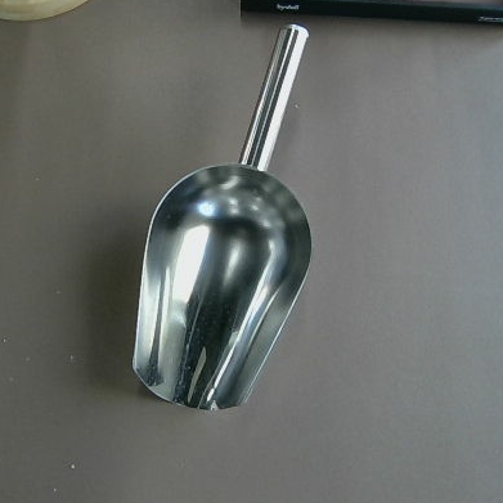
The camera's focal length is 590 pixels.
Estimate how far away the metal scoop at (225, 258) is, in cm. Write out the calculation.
Real size ~ 23.4 cm
Opposite edges: (189, 406), (283, 29)
Size in pixels = sqrt((283 - 189)**2 + (406 - 29)**2) = 389 px
Distance from the camera = focal length * real size / size in pixels = 590 * 23.4 / 389 = 35.5 cm
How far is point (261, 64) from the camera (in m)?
0.42
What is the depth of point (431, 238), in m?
0.39
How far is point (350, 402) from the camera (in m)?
0.36
